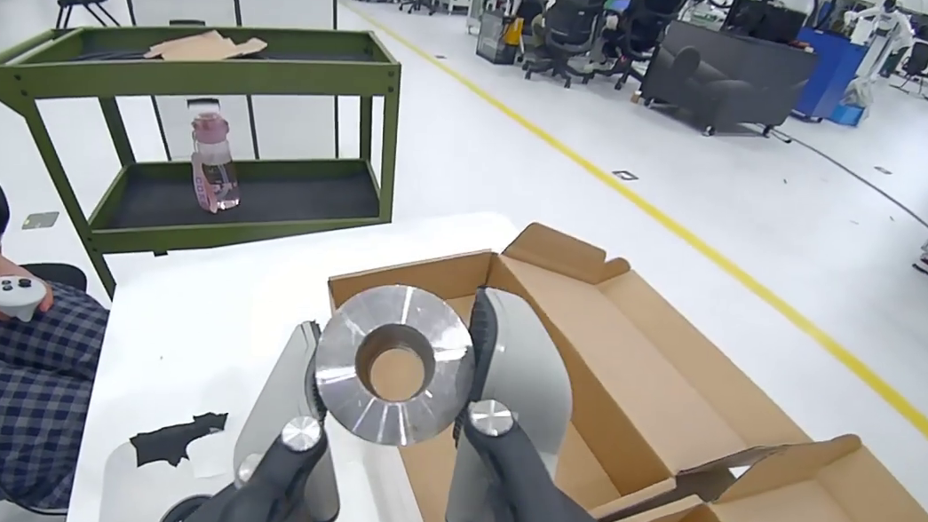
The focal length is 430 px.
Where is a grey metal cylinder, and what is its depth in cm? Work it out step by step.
Pixel: (379, 320)
Opposite edges: (394, 285), (394, 445)
Apparent size = 445 - 285 = 160 px
Physical size ~ 4.1 cm
Distance from the camera = focal length * physical size / apparent size = 430 * 4.1 / 160 = 11.0 cm
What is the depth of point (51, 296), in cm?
53.6
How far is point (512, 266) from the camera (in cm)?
50.6
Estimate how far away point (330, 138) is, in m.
1.81
